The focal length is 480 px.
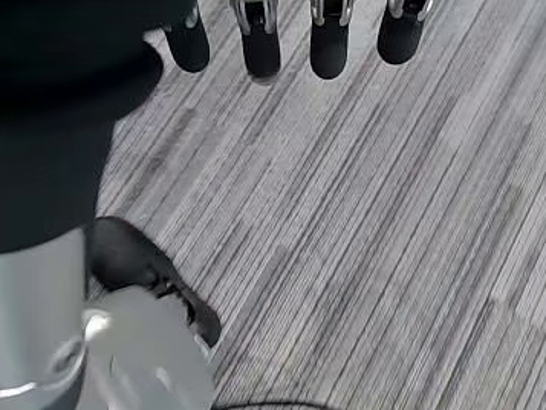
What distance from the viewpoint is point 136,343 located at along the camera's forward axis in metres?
0.303

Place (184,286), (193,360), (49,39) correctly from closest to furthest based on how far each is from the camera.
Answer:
(49,39) < (193,360) < (184,286)

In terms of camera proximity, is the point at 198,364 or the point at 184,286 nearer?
the point at 198,364

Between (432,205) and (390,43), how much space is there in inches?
15.60

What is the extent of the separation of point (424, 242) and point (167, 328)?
308 mm

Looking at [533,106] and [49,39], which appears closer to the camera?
[49,39]

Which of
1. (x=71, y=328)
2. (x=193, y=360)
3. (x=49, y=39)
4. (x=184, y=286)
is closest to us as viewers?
(x=49, y=39)

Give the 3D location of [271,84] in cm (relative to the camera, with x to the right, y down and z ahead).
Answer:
(-0.2, -13.8, 54.6)

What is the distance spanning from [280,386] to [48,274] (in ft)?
1.533

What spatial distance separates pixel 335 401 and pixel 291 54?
38.2 centimetres

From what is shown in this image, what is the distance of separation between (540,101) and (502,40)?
0.285ft

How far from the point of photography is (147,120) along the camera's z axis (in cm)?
52.7

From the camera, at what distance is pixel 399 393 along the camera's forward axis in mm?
505

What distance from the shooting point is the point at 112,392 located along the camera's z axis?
0.263m

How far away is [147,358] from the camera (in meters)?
0.301

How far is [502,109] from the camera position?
21.92 inches

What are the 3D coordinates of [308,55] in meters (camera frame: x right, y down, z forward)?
(0.040, -0.173, 0.553)

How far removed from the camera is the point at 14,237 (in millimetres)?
62

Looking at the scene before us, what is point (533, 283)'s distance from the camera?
20.68 inches

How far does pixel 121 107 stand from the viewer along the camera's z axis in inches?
2.62

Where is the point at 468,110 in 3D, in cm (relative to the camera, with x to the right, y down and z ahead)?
(22.8, -11.1, 55.5)

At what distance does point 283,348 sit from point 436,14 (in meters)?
0.426

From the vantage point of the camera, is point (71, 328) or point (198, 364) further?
point (198, 364)
